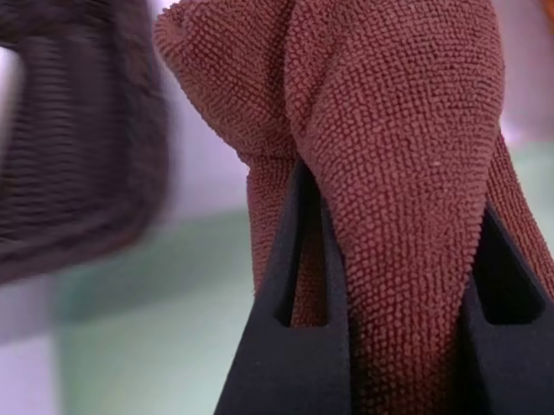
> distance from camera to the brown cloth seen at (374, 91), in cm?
approx. 8.5 cm
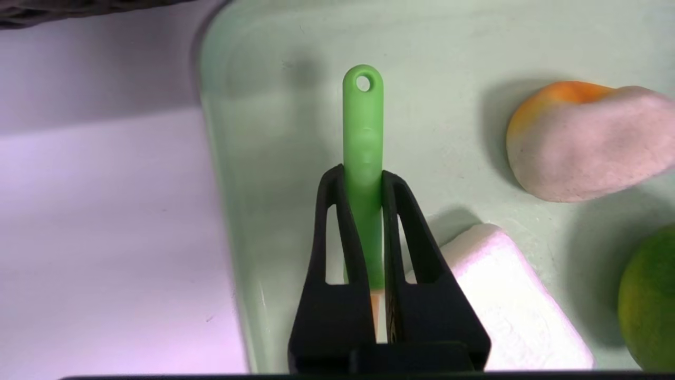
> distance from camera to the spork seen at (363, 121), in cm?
approx. 13.8 cm
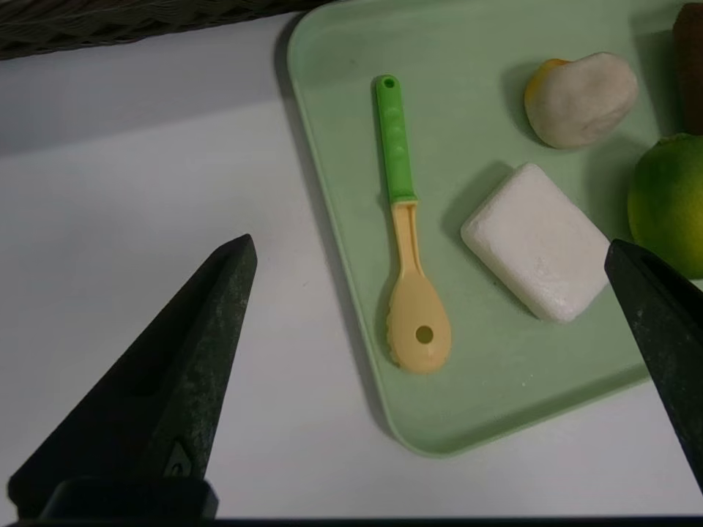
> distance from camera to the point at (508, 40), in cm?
approx. 29.4 cm
